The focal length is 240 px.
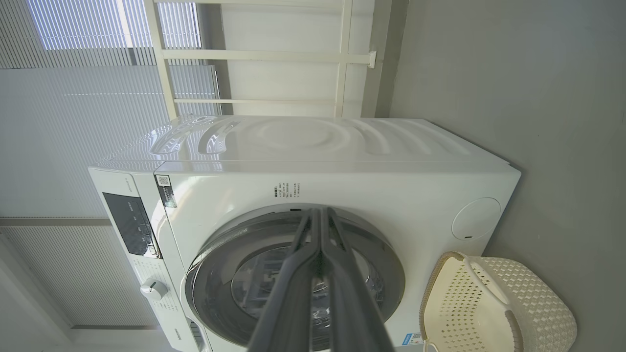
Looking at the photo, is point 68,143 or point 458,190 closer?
point 458,190

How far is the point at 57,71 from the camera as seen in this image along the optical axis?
3.097 ft

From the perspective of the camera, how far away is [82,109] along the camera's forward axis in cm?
99.2

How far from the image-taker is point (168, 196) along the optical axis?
38.1cm

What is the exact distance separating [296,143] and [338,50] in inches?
26.23

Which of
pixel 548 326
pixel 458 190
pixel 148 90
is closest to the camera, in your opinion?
pixel 548 326

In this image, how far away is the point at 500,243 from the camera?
473 mm

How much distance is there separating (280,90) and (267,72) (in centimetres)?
8.5

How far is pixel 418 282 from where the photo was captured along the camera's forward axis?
53.5 centimetres

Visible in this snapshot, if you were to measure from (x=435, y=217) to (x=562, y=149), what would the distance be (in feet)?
0.711

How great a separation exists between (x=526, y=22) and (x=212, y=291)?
755 mm

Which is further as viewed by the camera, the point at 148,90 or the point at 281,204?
the point at 148,90

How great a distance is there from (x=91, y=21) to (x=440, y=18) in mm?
1259

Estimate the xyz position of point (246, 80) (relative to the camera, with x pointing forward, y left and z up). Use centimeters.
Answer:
(97.2, 26.9, 38.8)

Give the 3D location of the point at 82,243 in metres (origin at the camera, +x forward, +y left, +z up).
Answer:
(1.346, 1.343, -0.395)

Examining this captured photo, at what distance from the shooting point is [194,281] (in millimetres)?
419

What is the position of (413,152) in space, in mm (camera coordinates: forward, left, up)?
(451, -191, 44)

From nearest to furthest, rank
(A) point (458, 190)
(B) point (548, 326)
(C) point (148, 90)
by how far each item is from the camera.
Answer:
(B) point (548, 326) → (A) point (458, 190) → (C) point (148, 90)

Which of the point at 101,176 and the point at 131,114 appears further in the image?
the point at 131,114

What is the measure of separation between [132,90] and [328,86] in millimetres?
822

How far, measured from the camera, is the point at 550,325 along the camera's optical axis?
0.297 metres

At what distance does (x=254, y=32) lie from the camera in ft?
2.918

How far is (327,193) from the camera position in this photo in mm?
403
